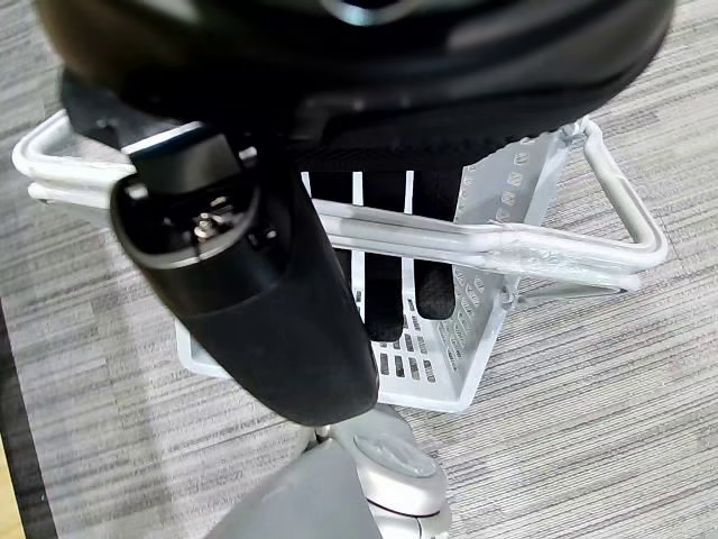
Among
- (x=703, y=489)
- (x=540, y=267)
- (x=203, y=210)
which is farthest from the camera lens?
(x=703, y=489)

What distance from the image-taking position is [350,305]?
0.075 metres

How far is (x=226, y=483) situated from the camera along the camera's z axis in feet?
1.844

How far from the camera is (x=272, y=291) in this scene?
0.057 metres

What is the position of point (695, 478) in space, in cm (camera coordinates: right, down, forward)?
(53.5, 31.5, 52.1)

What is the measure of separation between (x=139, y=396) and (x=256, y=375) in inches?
25.52

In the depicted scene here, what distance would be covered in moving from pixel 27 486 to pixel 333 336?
2.692ft

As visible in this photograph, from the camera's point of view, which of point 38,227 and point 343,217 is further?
point 38,227

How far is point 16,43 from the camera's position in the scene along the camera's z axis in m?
0.672

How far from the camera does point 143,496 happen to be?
22.19 inches

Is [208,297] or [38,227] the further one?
[38,227]

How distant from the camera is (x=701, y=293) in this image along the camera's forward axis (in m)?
0.555

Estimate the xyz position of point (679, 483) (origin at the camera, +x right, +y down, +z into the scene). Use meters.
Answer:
(0.508, 0.320, 0.521)

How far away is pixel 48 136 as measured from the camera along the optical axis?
5.94 inches

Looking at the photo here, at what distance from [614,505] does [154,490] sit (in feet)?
2.429

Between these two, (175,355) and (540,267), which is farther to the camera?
(175,355)

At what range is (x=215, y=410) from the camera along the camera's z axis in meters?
0.576

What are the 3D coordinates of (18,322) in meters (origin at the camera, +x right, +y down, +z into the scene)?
(-0.604, 0.077, 0.602)

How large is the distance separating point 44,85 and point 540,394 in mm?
1075

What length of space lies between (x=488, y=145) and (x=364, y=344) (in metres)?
0.050

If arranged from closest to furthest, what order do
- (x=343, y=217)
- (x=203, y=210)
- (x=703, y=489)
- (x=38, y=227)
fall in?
(x=203, y=210) → (x=343, y=217) → (x=703, y=489) → (x=38, y=227)

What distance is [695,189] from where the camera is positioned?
574mm

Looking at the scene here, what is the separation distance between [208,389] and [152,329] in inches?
5.68
